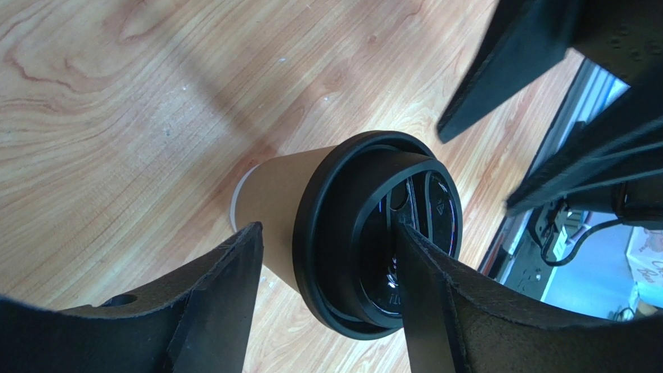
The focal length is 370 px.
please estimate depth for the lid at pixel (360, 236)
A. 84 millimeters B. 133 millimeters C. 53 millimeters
B
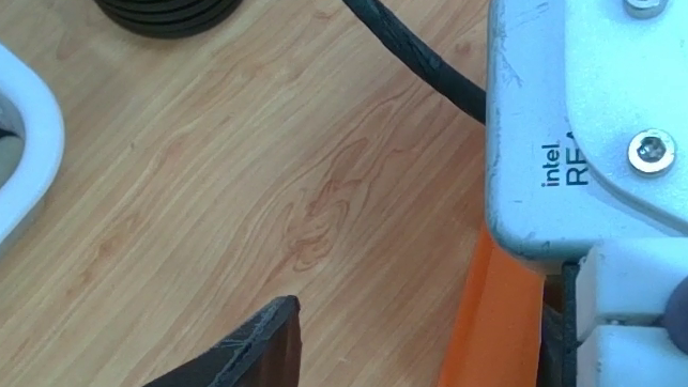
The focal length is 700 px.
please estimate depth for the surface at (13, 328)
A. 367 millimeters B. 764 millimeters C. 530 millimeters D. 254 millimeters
A
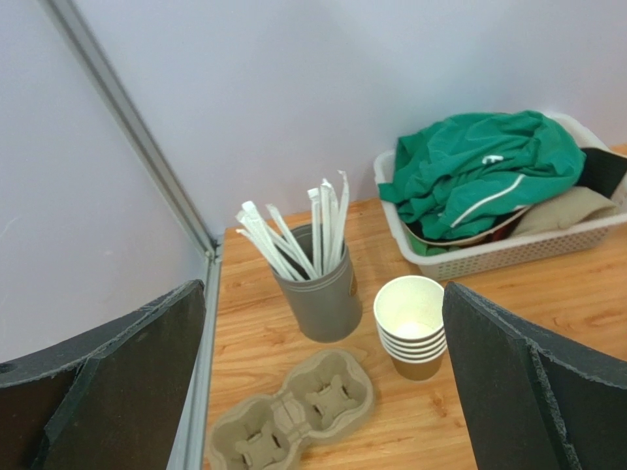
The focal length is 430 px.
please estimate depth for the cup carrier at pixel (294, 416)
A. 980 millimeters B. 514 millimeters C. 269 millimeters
B
